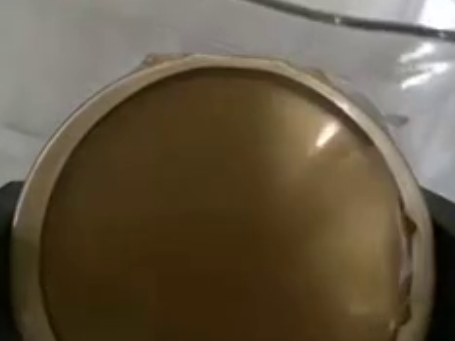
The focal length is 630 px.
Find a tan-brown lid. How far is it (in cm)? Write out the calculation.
Location: (216, 236)
Edges: (10, 248), (432, 248)
Apparent size = 432 − 10 = 422 px
True size ≈ 5.8 cm
Depth = focal length × true size / apparent size = 630 × 5.8 / 422 = 8.7 cm
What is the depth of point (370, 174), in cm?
8.8
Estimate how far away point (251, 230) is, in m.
0.088
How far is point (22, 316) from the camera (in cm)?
8.5
